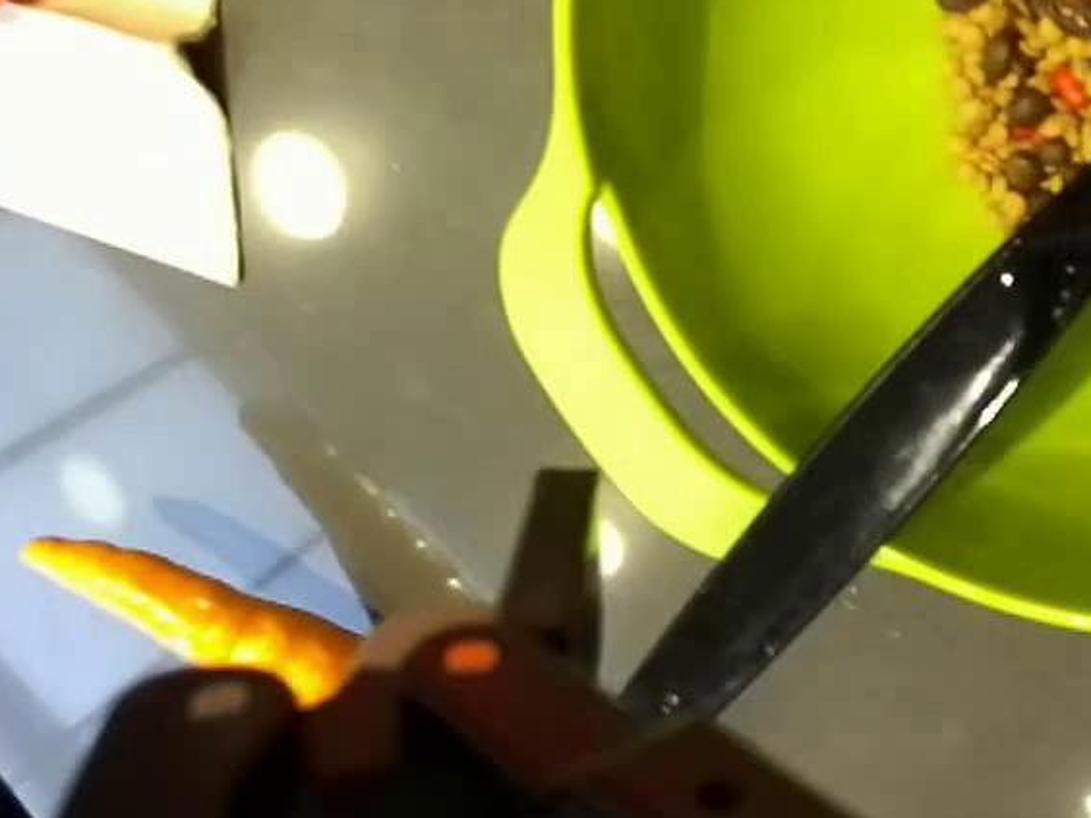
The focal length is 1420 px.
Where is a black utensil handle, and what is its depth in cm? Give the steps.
Location: (875, 467)
Edge pixels: (862, 392), (951, 469)
Size in pixels = √((951 − 862)² + (469 − 392)²) = 118 px
Physical size ≈ 2.1 cm
Depth = focal length × physical size / size in pixels = 1420 × 2.1 / 118 = 25.3 cm
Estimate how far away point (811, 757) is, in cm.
42.6
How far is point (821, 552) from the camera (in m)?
0.26
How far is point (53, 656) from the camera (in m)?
0.58
